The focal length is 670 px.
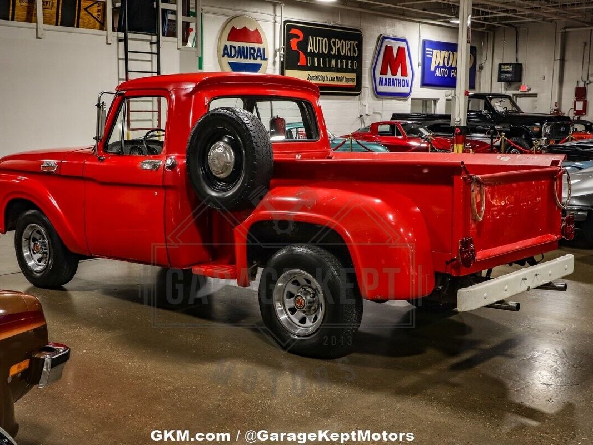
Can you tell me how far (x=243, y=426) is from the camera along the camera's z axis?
3645 mm

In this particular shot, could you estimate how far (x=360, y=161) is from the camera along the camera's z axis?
4.29 m

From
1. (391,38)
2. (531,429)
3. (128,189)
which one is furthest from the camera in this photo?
(391,38)

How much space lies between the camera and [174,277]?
278 inches

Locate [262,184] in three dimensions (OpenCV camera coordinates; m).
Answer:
(-0.24, -0.26, 4.69)

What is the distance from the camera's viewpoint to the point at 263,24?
736 inches

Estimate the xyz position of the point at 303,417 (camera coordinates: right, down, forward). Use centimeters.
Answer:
(4, 108, 375)

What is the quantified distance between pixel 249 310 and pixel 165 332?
92 centimetres

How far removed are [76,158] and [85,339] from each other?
171cm

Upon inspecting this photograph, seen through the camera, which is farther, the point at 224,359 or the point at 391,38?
the point at 391,38

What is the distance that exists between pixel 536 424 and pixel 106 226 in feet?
12.1

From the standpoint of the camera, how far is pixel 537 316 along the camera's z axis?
579 cm

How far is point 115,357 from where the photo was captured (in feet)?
15.5

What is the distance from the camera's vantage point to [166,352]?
190 inches

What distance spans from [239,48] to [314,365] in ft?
48.1

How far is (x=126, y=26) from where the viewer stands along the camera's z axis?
1277 centimetres

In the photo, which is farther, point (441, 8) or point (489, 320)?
point (441, 8)

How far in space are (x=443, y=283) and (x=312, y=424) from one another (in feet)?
4.36

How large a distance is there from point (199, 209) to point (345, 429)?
2280 mm

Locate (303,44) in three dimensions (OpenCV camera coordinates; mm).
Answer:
(211, -5245, 19836)

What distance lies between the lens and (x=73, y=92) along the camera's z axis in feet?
41.3

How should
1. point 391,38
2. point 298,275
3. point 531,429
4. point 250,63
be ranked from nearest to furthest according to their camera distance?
1. point 531,429
2. point 298,275
3. point 250,63
4. point 391,38

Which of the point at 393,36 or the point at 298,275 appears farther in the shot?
the point at 393,36
